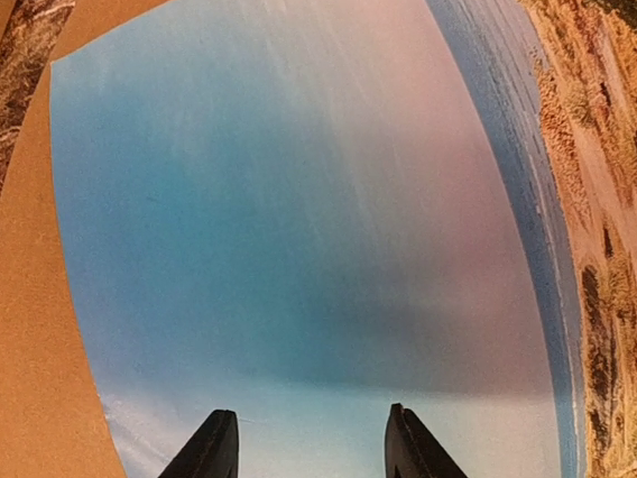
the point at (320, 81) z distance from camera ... 14.6 centimetres.
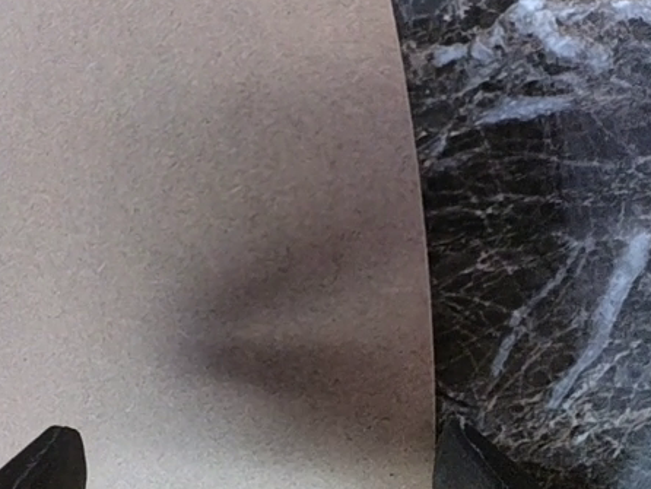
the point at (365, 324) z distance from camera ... 10.7 centimetres.
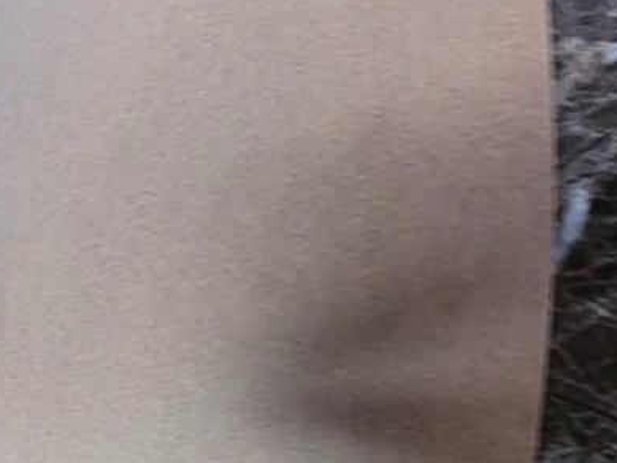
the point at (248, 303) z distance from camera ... 12.6 centimetres.
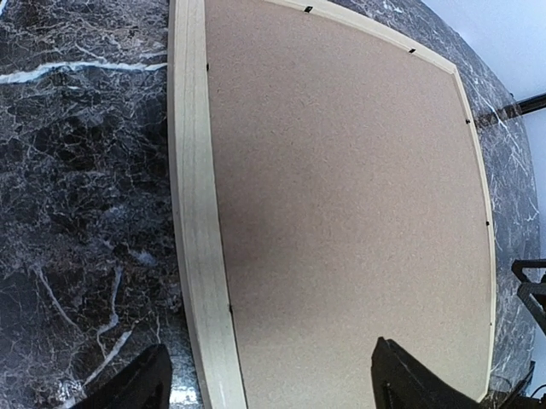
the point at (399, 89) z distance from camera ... 22.8 centimetres.
